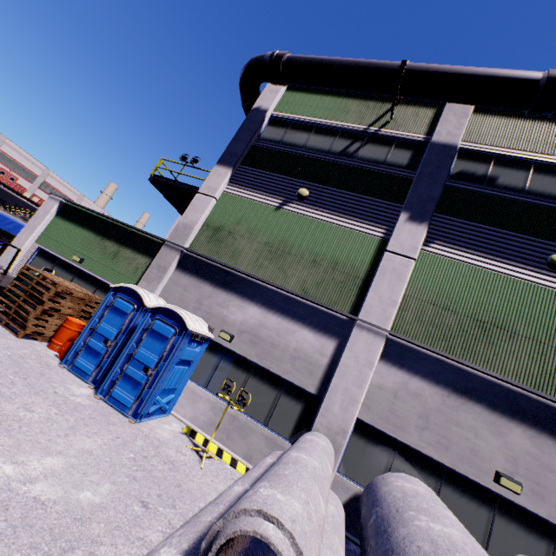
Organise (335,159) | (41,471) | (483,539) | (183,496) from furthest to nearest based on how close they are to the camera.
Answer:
(335,159) → (483,539) → (183,496) → (41,471)

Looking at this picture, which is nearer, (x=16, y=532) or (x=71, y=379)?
(x=16, y=532)

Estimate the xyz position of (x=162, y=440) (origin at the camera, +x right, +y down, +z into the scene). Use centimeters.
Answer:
(-285, 401, 689)

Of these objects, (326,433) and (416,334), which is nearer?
(326,433)

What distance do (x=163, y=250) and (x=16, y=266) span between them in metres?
7.96

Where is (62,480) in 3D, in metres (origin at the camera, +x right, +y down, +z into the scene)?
(-3.25, 3.05, 4.18)

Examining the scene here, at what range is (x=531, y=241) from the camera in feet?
27.5

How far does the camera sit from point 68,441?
5098 millimetres

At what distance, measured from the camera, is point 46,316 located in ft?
29.8

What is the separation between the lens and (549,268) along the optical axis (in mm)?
7938

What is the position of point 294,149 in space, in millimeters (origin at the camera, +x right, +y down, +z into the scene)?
(685, -5463, 11852)

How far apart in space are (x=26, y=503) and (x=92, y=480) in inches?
40.0

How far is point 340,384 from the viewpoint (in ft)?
26.0

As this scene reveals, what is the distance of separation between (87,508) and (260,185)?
10.6 metres

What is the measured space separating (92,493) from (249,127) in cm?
1328

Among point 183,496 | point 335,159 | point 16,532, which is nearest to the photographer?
point 16,532

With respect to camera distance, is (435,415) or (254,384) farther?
(254,384)

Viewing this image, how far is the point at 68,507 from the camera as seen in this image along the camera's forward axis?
12.5ft

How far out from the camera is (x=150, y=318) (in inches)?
313

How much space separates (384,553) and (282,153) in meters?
12.3

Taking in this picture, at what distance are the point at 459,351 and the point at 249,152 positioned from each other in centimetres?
1093

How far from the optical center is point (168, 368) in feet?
24.2

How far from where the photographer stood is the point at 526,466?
6578 millimetres
